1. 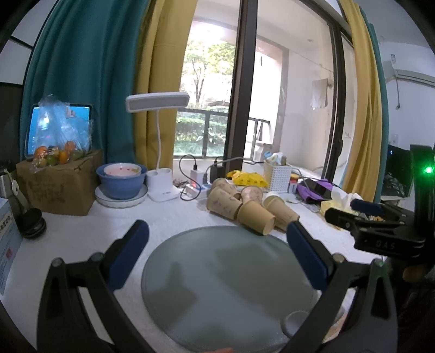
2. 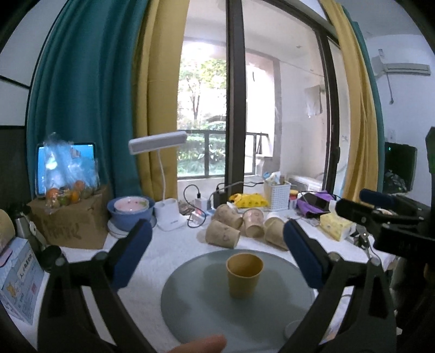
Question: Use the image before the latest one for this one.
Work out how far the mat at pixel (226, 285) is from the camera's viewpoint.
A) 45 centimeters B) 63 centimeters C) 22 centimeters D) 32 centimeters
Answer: C

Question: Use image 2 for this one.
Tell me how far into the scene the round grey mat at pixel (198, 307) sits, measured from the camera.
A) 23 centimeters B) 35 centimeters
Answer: A

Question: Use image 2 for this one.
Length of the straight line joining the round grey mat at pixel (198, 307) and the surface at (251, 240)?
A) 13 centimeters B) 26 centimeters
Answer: B

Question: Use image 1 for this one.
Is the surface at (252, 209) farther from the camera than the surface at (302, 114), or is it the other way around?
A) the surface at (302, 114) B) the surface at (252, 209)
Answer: A

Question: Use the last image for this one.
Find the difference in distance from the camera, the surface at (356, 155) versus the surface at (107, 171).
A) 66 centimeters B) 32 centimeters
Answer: B

